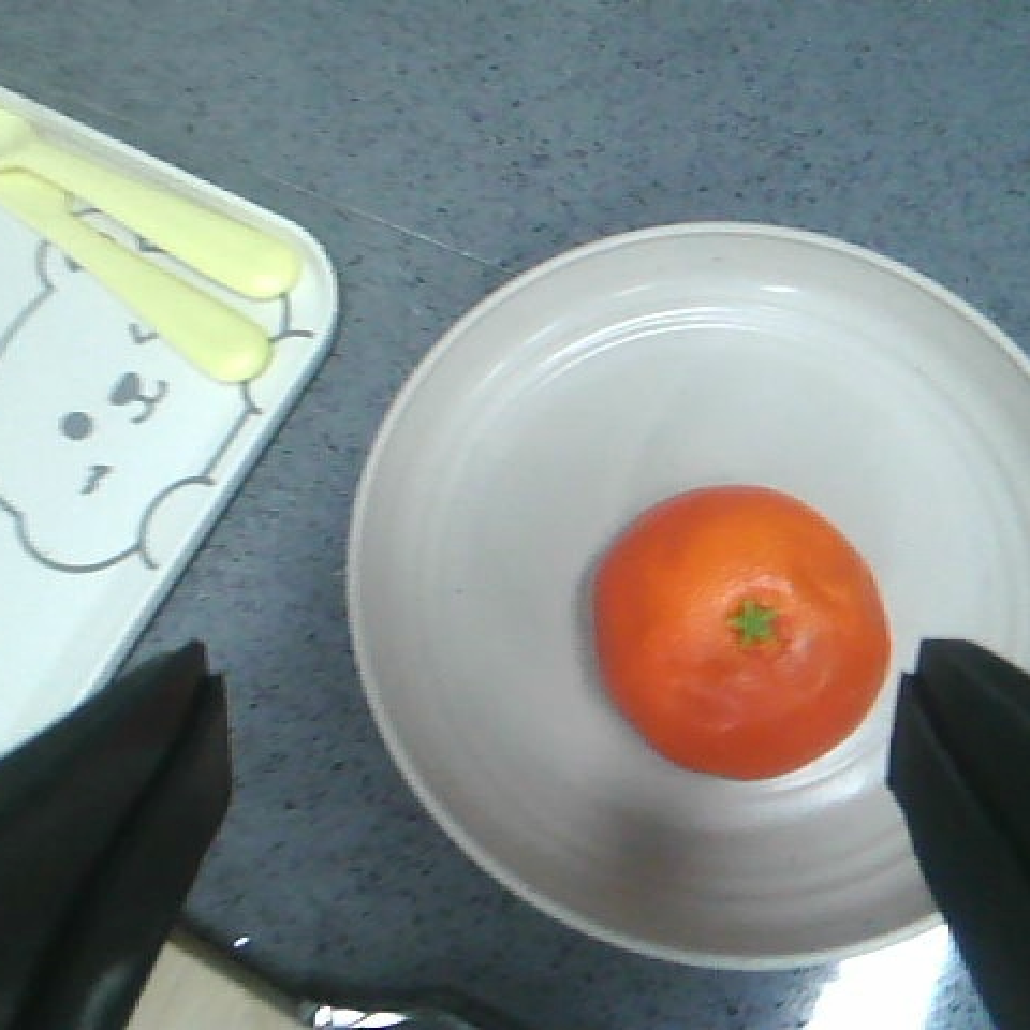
If the gripper fingers can only open to 120 mm, is the orange located at 737,610 too wide to fit between them?
a) Yes
b) No
b

Would a person carrying the white tray located at 22,574 over to the orange located at 737,610 have to move it toward the right or the left side of the photo?
a) left
b) right
b

In terms of the image's left and right, which way does the off-white plate located at 661,363 go to reach the white tray located at 22,574?
a) left
b) right
a

In the image, does the off-white plate located at 661,363 appear up or down from the white tray located at 22,574?
a) up
b) down
a

If the orange located at 737,610 were slid to the off-white plate located at 661,363, which way would it move in the image, down or up?
a) down
b) up
b

